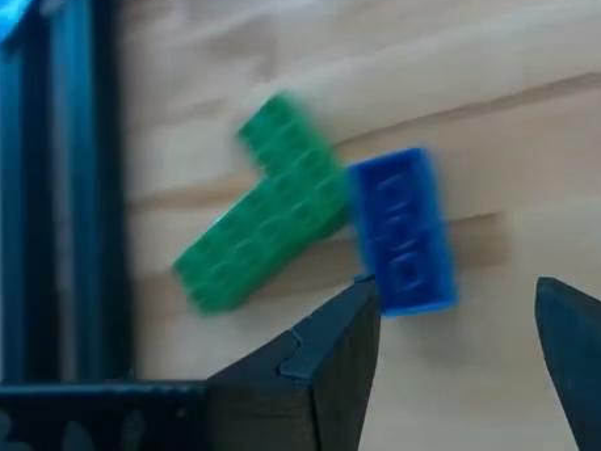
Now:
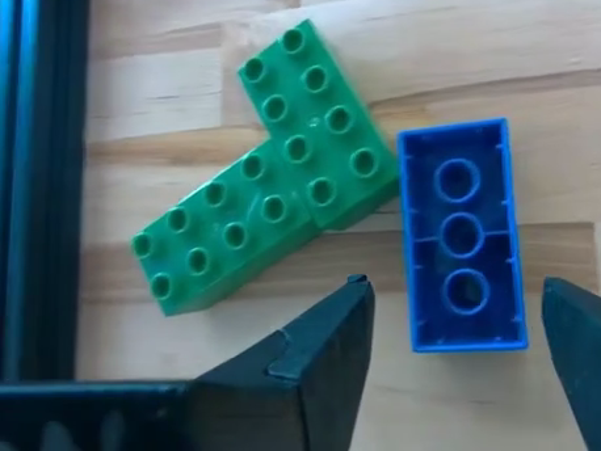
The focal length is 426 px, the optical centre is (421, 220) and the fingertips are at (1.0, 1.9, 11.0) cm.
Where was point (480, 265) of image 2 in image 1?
[416, 252]
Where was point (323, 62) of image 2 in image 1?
[294, 120]
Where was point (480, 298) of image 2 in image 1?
[419, 274]
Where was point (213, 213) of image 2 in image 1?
[227, 237]
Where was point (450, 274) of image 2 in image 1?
[396, 261]
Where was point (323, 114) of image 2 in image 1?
[297, 158]
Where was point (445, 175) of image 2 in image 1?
[386, 191]
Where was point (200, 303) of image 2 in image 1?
[226, 306]
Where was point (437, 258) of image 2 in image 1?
[386, 251]
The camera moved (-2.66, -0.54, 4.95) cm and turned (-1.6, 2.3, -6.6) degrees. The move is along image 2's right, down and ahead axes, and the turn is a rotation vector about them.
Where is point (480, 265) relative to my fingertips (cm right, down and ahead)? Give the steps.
In image 1: (416, 252)
Lens distortion: small
With the camera's turn undone = (416, 252) rotated by (1.6, -2.3, 6.6) degrees = (396, 238)
Parallax in x = 396 - 480 = -84 px
Pixels from centre = 396 - 421 = -25 px
Depth = (focal length * move right - pixels from centre * move ahead) / parallax = (426 * (-2.66) - (-25) * 4.95) / (-84) = (-1133.16 - (-123.75)) / (-84) = -1009.41 / (-84) = 12.0 cm
Right of the camera = (x - centre x) * depth / focal length = (480 - 421) * 12.0 / 426 = 1.7 cm
Down from the camera = (y - centre y) * depth / focal length = (265 - 220) * 12.0 / 426 = 1.3 cm
From the fingertips = (right, down, depth) - fingertips = (1.7, 1.3, 12.0) - (1.0, 1.9, 11.0) = (0.7, -0.6, 1.0) cm
Between the fingers? maybe
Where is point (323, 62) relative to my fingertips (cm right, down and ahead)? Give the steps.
In image 1: (294, 120)
Lens distortion: small
With the camera's turn undone = (294, 120) rotated by (1.6, -2.3, 6.6) degrees = (287, 91)
Parallax in x = 287 - 323 = -36 px
Pixels from centre = 287 - 421 = -134 px
Depth = (focal length * move right - pixels from centre * move ahead) / parallax = (426 * (-2.66) - (-134) * 4.95) / (-36) = (-1133.16 - (-663.3)) / (-36) = -469.86 / (-36) = 13.1 cm
Right of the camera = (x - centre x) * depth / focal length = (323 - 421) * 13.1 / 426 = -3.0 cm
Down from the camera = (y - centre y) * depth / focal length = (62 - 220) * 13.1 / 426 = -4.9 cm
From the fingertips = (right, down, depth) - fingertips = (-3.0, -4.9, 13.1) - (1.0, 1.9, 11.0) = (-4.0, -6.8, 2.1) cm
Between the fingers? no
